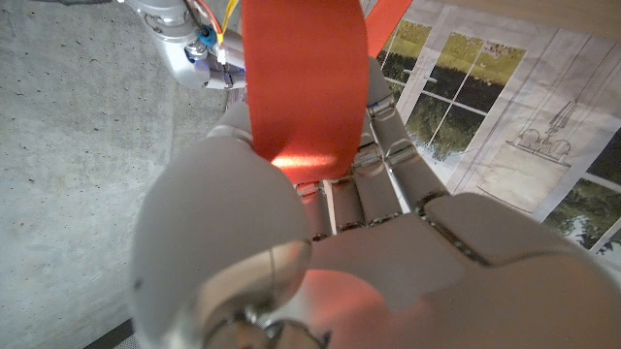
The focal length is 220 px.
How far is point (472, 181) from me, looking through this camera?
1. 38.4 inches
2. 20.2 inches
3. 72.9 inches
2.
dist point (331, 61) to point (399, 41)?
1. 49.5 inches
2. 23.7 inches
2.
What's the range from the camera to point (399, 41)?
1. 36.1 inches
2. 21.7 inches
2.
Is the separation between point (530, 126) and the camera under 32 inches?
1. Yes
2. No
1.
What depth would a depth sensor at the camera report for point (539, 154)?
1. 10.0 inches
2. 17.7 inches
2.
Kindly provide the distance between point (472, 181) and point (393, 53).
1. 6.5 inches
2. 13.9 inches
2.
